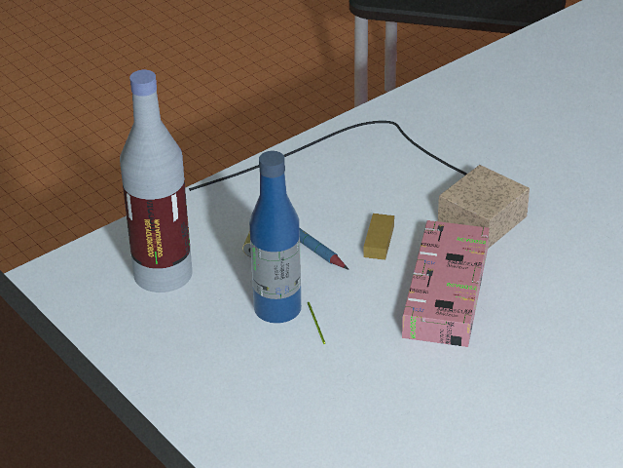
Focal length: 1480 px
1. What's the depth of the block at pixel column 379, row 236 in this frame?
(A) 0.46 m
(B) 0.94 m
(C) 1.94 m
C
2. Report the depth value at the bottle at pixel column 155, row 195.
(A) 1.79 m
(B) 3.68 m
A
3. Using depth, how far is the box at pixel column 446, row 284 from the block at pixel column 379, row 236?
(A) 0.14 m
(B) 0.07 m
A
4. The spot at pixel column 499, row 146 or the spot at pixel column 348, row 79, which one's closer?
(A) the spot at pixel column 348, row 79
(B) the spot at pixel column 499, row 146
B
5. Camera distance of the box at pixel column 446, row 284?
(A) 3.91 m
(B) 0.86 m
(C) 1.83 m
C
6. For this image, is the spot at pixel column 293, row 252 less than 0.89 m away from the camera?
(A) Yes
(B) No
B
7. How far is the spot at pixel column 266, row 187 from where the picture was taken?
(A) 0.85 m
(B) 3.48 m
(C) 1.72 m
C
